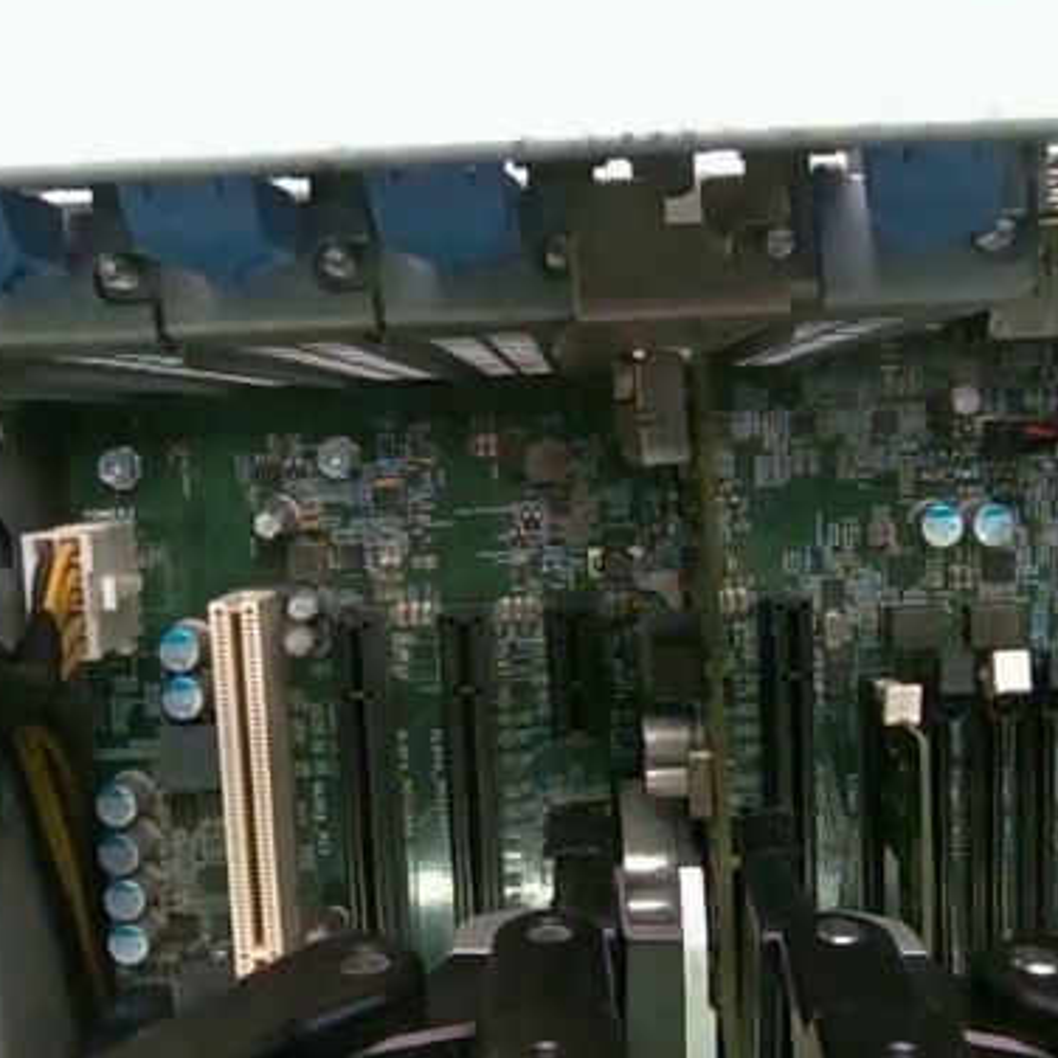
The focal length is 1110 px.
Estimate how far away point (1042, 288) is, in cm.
19.5
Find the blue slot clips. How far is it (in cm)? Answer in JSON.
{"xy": [415, 206], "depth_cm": 9.0}
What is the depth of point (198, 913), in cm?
21.6
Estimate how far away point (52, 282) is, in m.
0.101
